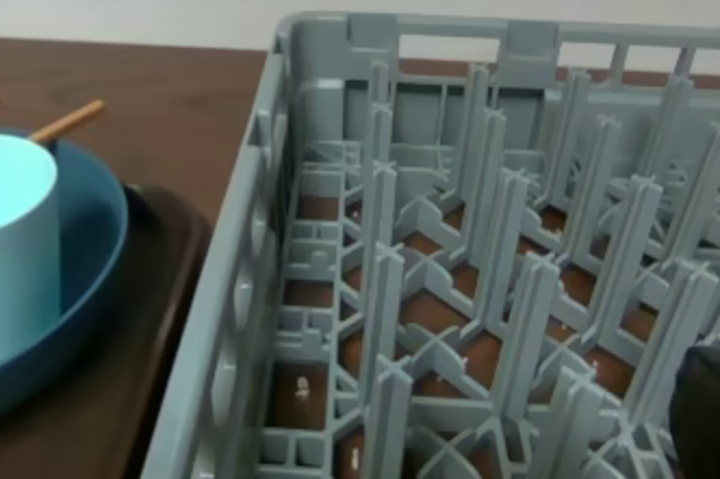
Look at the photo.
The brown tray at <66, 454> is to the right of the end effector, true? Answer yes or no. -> No.
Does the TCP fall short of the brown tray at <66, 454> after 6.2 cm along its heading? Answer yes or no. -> Yes.
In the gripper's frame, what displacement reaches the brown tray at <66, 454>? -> Left by 9.7 cm / down by 14.8 cm / forward by 12.7 cm.
